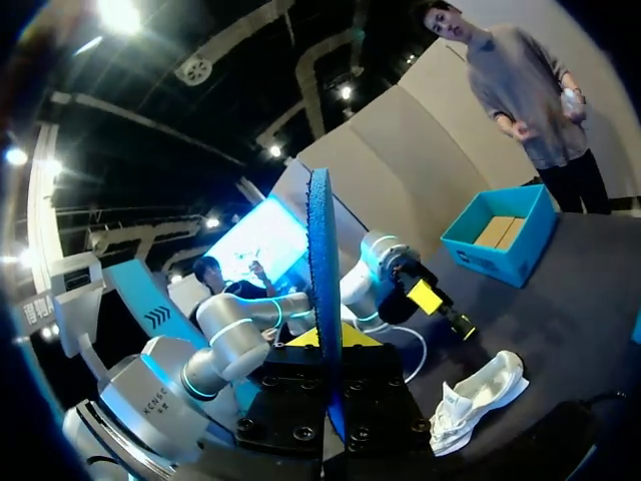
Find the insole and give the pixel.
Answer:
(323,291)

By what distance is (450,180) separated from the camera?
197.5cm

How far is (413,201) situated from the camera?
2025 mm

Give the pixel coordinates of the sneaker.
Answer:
(476, 402)

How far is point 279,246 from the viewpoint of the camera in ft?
6.266

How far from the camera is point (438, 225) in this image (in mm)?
2036

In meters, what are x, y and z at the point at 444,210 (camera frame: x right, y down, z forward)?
(1.173, -0.380, 2.026)

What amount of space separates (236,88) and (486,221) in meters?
4.441

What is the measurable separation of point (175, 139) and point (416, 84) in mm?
4223

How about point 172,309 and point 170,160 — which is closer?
point 172,309

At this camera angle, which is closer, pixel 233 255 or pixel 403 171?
pixel 233 255

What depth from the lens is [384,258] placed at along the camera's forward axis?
1.334 ft

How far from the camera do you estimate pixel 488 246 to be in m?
0.661

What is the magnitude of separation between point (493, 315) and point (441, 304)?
33.1 cm

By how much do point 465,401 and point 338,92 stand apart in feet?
20.054

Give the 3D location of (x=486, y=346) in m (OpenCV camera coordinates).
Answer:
(0.384, 0.253, 0.388)

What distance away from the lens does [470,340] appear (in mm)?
448

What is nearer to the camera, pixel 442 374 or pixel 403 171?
pixel 442 374

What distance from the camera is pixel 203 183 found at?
14.781ft
